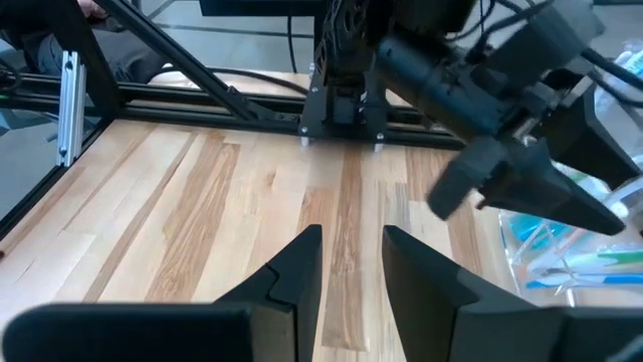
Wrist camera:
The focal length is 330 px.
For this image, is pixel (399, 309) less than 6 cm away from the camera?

No.

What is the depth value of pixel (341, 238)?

Roughly 37.0 cm.

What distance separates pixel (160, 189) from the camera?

Roughly 41.4 cm.

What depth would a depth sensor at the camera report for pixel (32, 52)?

Roughly 96.7 cm.

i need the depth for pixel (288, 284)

Roughly 6.6 cm.

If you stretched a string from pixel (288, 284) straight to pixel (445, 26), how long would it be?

Roughly 21.3 cm.

